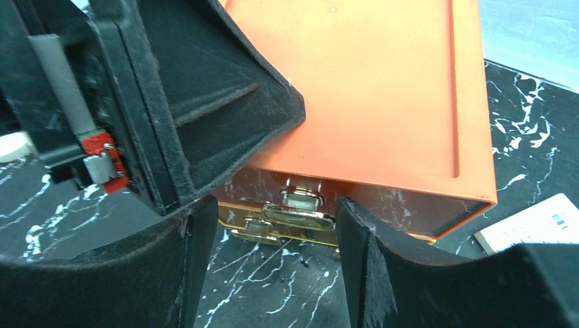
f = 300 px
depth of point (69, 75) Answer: around 0.084 m
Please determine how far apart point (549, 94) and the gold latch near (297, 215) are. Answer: around 0.320 m
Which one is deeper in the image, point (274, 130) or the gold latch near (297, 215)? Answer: the gold latch near (297, 215)
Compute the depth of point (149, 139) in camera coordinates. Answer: around 0.073 m
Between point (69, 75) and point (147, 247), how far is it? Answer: around 0.054 m
